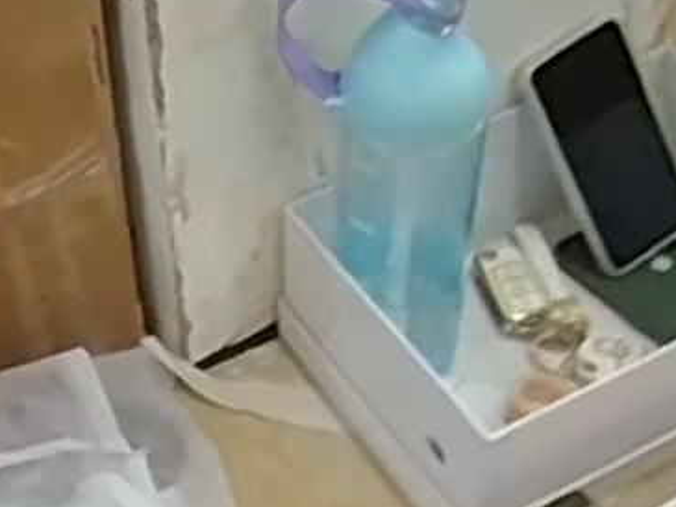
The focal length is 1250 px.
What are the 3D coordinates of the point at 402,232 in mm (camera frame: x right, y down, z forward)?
(36, -12, 728)

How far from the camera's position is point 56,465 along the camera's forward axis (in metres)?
0.647

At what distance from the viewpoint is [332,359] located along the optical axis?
0.776m

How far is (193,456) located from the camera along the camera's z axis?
0.735 metres

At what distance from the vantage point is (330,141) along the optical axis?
71.5 centimetres

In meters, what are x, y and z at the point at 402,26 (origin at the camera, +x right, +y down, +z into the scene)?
(0.031, -0.111, 0.619)

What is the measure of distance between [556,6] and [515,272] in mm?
172

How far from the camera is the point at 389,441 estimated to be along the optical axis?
74.3 cm

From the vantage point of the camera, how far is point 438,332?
0.798m

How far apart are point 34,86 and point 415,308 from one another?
28.7cm

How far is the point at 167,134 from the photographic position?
666 millimetres

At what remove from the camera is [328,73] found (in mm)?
662

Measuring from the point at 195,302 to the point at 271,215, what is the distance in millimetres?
73

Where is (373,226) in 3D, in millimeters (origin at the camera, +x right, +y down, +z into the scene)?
(19, -15, 708)

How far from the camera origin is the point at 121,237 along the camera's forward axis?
0.746 meters
